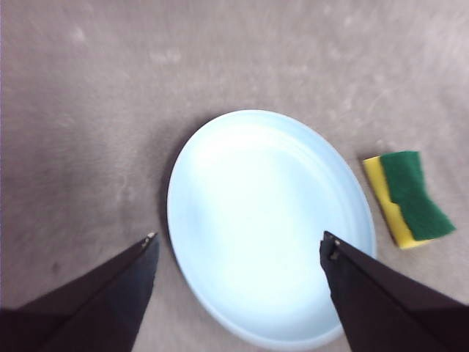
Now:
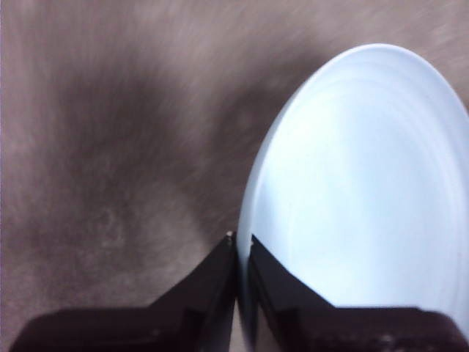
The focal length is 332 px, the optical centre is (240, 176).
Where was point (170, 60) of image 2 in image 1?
[170, 90]
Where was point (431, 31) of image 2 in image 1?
[337, 100]
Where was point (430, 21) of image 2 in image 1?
[336, 94]
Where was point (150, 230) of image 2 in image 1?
[151, 197]
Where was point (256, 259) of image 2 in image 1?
on the gripper
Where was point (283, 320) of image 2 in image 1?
on the gripper
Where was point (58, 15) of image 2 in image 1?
[96, 49]
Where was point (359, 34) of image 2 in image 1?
[292, 94]
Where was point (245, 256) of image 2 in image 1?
on the gripper
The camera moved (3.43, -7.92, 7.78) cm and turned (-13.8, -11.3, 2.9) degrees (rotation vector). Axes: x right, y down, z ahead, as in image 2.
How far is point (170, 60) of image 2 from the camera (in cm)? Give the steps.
Same point in image 1: (170, 90)
Lens distortion: small
With the camera's turn undone = (170, 90) rotated by (13.8, 11.3, -2.9) degrees = (227, 3)
Parallax in x = 227 - 170 = 57 px
Pixels from centre = 227 - 240 = -13 px
Depth = (focal length * move right - pixels from centre * move ahead) / parallax = (332 * 3.43 - (-13) * 7.78) / 57 = (1138.76 - (-101.14)) / 57 = 1239.9 / 57 = 21.8 cm
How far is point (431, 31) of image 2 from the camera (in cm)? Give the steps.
Same point in image 1: (337, 100)
Lens distortion: small
With the camera's turn undone = (337, 100) rotated by (13.8, 11.3, -2.9) degrees = (421, -10)
Parallax in y = -10 - 31 = -41 px
Pixels from centre = -10 - 176 = -186 px
Depth = (focal length * move down - pixels from centre * move ahead) / parallax = (332 * (-7.92) - (-186) * 7.78) / (-41) = (-2629.44 - (-1447.08)) / (-41) = -1182.36 / (-41) = 28.8 cm
